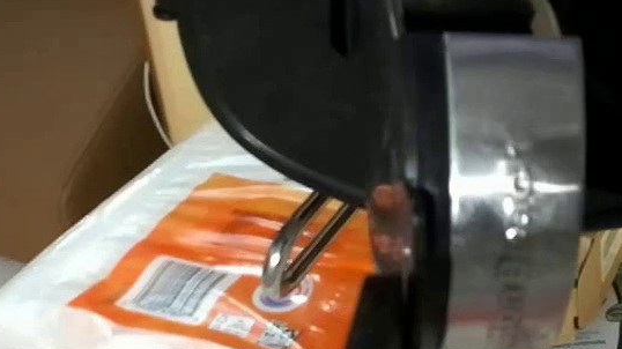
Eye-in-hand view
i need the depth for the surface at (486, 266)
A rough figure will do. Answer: Roughly 6 in
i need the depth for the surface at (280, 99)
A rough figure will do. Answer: Roughly 11 in
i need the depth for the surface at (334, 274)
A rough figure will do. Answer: Roughly 20 in
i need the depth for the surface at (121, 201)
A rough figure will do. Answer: Roughly 24 in
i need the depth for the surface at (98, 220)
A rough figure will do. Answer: Roughly 24 in
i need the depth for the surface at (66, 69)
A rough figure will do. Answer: Roughly 37 in
